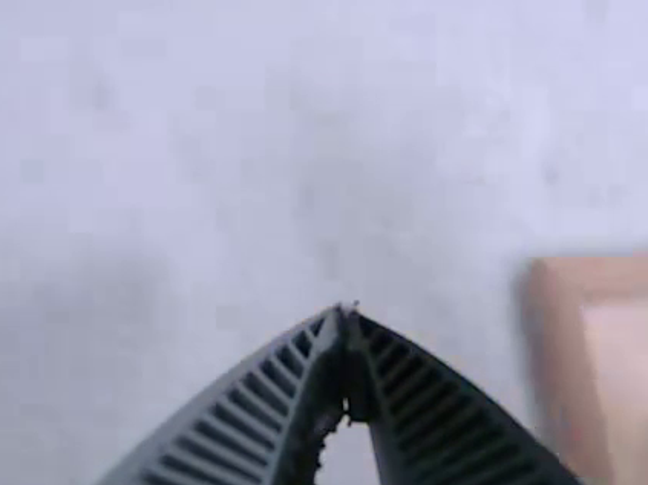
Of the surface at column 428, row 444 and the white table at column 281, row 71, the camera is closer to the surface at column 428, row 444.
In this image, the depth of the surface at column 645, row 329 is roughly 8 in.
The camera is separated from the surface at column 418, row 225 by 7 in.
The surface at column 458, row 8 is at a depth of 8 in.
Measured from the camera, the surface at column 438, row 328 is 7 in away.
